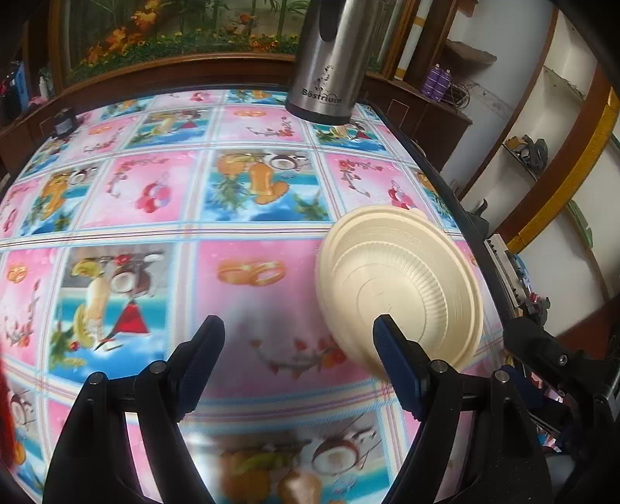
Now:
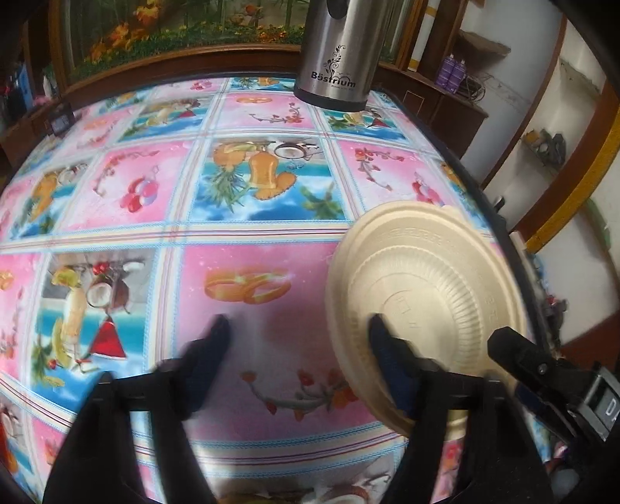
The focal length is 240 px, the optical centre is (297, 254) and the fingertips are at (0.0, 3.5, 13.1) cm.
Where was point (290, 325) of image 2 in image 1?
[287, 303]
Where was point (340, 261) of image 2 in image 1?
[325, 253]
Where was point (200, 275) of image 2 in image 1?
[213, 264]
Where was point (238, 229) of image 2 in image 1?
[242, 228]
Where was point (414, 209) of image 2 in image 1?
[387, 212]
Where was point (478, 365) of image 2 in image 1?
[445, 339]
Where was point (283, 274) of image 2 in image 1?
[280, 264]
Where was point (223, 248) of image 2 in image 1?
[231, 243]
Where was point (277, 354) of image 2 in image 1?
[277, 325]
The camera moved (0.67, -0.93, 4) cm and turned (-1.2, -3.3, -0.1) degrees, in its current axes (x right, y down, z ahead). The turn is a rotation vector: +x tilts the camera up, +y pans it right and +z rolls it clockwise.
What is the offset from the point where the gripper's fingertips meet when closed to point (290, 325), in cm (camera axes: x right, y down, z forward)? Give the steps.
Match in image 1: (287, 303)
Lens distortion: too large to triangulate
Depth by eye ≈ 13.7 cm
Right of the camera = (x - centre x) × depth / focal length = (290 - 297) × 13.7 / 240 = -0.4 cm
Down from the camera = (y - centre y) × depth / focal length = (325 - 254) × 13.7 / 240 = 4.1 cm
Offset = (right, down, depth) - fingertips = (-0.4, 4.1, 13.7) - (0.0, 3.5, 13.1) = (-0.4, 0.6, 0.6) cm
Between the fingers? yes
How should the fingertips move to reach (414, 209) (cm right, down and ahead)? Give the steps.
Match in image 1: (387, 212)
Lens distortion: too large to triangulate
Depth by eye ≈ 14.2 cm
Right of the camera ≈ 7.6 cm
Down from the camera ≈ -2.9 cm
Offset = (right, down, depth) - fingertips = (7.6, -2.9, 14.2) - (0.0, 3.5, 13.1) = (7.6, -6.4, 1.1) cm
Between the fingers? no
